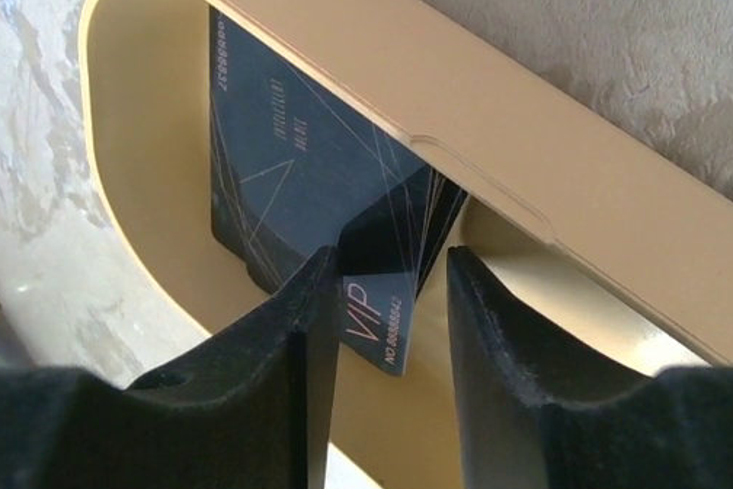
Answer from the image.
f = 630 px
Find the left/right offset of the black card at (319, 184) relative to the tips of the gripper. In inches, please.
Left 0.7 inches
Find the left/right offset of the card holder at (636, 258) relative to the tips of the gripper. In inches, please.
Right 1.4 inches
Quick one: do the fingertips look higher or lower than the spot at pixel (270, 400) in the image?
Higher
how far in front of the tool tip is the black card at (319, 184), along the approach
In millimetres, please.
10 millimetres
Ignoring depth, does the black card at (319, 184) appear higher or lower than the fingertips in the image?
Higher
